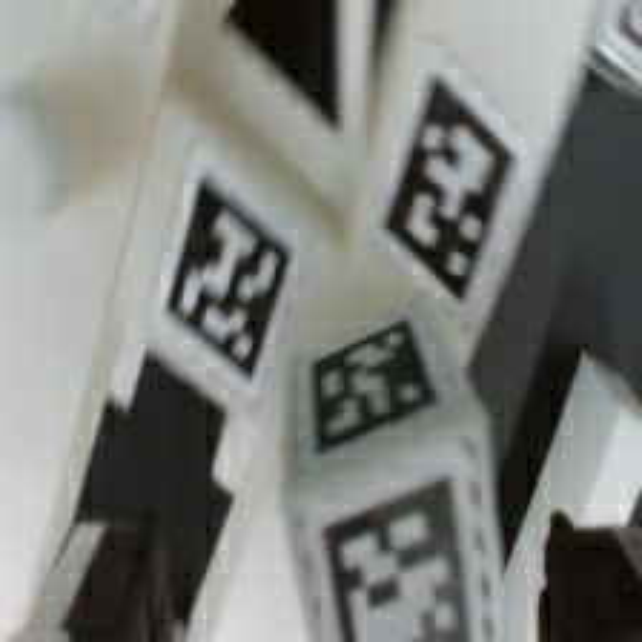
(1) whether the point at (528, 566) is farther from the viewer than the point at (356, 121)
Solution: yep
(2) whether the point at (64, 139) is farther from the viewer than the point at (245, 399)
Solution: nope
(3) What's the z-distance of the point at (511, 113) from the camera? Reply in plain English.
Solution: The camera depth at the point at (511, 113) is 0.090 meters.
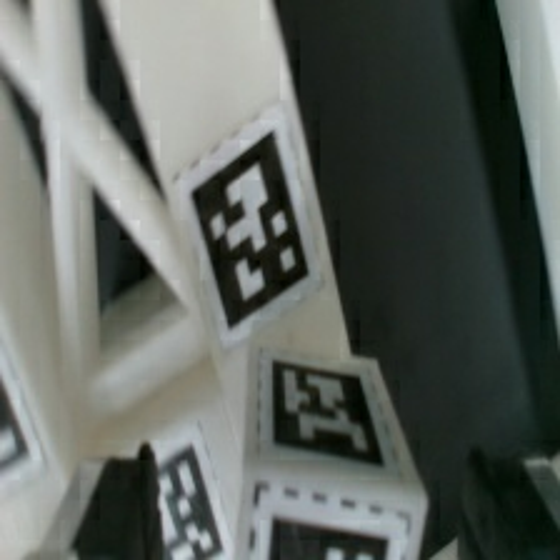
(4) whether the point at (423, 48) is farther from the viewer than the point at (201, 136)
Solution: yep
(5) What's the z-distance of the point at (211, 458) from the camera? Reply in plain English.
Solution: The camera depth at the point at (211, 458) is 0.100 meters.
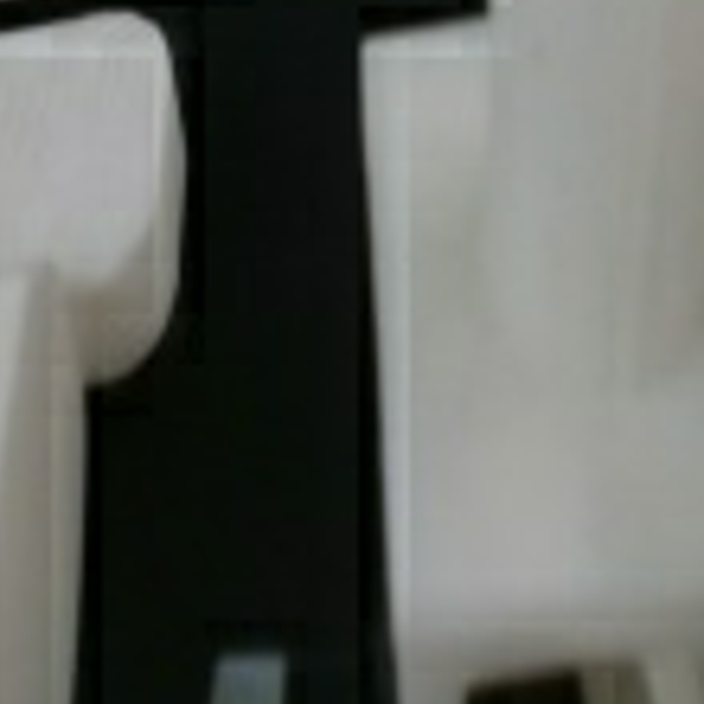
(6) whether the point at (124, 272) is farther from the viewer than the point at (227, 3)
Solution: nope
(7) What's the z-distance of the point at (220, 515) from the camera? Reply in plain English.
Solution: The camera depth at the point at (220, 515) is 0.153 meters.
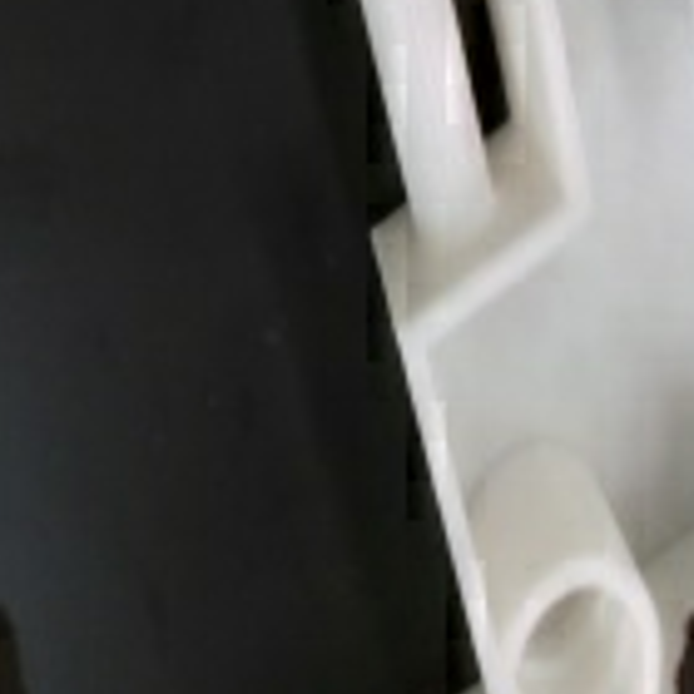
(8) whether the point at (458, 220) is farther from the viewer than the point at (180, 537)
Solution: nope
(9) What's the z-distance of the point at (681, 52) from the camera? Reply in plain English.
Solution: The camera depth at the point at (681, 52) is 0.158 meters.
